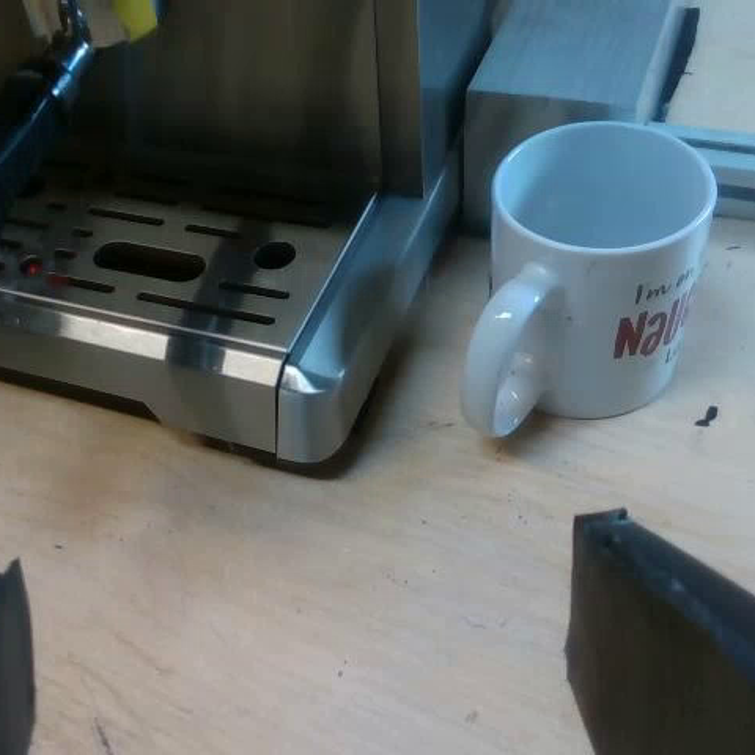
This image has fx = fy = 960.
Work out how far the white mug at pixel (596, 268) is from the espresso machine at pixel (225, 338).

0.147 m.

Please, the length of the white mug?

0.123 m.

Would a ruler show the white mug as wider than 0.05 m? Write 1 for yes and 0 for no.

1

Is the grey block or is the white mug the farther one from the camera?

The grey block.

